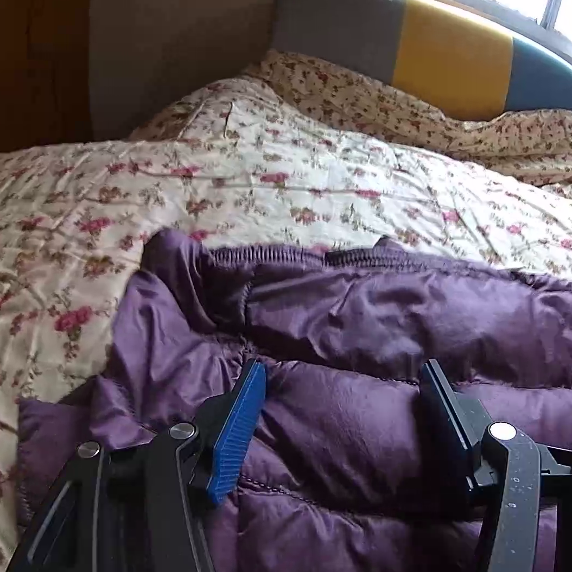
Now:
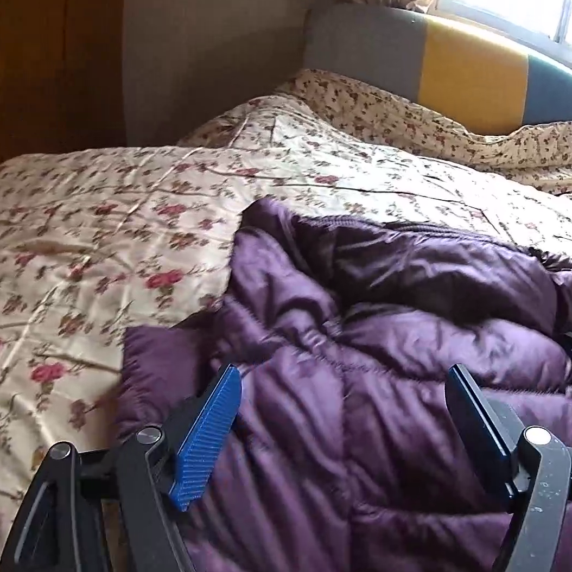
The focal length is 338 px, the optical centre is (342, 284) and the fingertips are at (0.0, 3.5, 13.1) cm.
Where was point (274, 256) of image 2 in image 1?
[163, 313]
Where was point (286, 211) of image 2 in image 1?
[192, 244]
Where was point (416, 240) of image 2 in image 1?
[359, 276]
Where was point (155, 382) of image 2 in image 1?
[35, 476]
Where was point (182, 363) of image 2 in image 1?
[58, 452]
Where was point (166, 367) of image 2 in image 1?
[45, 458]
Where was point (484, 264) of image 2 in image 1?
[450, 300]
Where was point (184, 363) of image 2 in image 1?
[60, 452]
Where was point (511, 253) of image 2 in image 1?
[488, 281]
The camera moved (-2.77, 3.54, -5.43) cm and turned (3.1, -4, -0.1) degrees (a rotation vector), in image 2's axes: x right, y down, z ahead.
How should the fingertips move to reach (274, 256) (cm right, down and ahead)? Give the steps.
Match in image 1: (163, 313)
Lens distortion: too large to triangulate
Depth by eye ≈ 17.9 cm
Right of the camera = (x − centre x) × depth / focal length = (274 − 342) × 17.9 / 338 = -3.6 cm
Down from the camera = (y − centre y) × depth / focal length = (256 − 284) × 17.9 / 338 = -1.5 cm
Offset = (right, down, depth) − fingertips = (-3.6, -1.5, 17.9) − (0.0, 3.5, 13.1) = (-3.6, -5.0, 4.8) cm
Between the fingers? no
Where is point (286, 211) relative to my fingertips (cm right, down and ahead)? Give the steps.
Match in image 1: (192, 244)
Lens distortion: too large to triangulate
Depth by eye ≈ 20.3 cm
Right of the camera = (x − centre x) × depth / focal length = (286 − 342) × 20.3 / 338 = -3.4 cm
Down from the camera = (y − centre y) × depth / focal length = (211 − 284) × 20.3 / 338 = -4.4 cm
Offset = (right, down, depth) − fingertips = (-3.4, -4.4, 20.3) − (0.0, 3.5, 13.1) = (-3.4, -7.9, 7.2) cm
Between the fingers? no
